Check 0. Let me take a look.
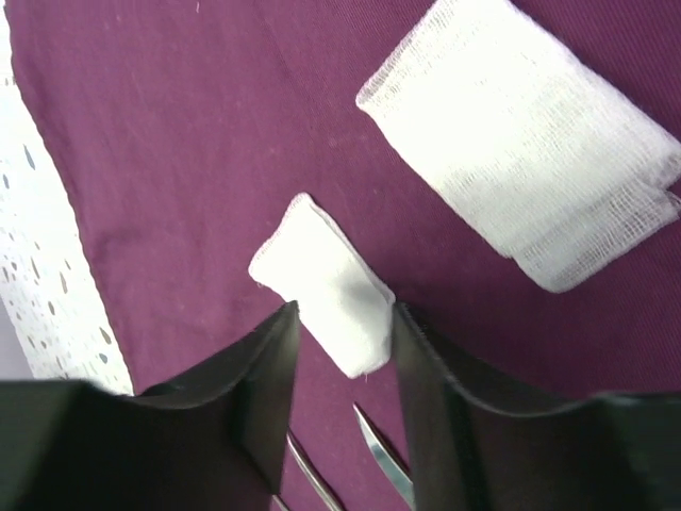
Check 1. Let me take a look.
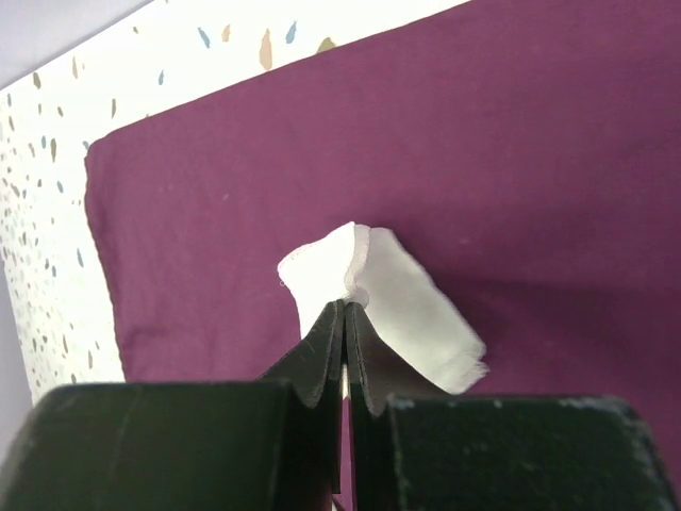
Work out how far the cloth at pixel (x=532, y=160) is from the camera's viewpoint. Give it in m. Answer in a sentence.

I'd say 0.136 m.

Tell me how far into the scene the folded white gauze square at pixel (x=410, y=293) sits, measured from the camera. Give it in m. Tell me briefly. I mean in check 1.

Roughly 0.170 m from the viewpoint.

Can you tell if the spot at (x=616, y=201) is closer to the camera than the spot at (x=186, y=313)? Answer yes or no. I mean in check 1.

Yes.

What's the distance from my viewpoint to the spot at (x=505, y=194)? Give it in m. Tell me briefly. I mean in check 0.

Depth: 0.110 m.

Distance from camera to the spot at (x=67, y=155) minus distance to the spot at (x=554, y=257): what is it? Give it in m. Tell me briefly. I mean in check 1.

0.248 m farther.

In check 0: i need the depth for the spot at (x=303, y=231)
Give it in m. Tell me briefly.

Roughly 0.161 m.

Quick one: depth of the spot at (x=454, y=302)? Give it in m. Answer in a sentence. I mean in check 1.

The camera is 0.163 m from the spot at (x=454, y=302).

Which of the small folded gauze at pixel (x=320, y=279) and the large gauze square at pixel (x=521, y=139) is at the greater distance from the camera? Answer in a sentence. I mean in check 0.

My answer is the small folded gauze.

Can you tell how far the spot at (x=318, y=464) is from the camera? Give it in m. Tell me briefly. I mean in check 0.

0.214 m.

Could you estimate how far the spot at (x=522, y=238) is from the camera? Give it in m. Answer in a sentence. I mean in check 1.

It's 0.143 m away.

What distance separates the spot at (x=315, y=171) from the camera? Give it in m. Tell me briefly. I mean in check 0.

Depth: 0.149 m.

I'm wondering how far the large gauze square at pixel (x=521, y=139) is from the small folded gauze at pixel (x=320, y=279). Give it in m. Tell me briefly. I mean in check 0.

roughly 0.089 m

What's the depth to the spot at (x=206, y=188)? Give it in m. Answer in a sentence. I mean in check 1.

The camera is 0.252 m from the spot at (x=206, y=188).

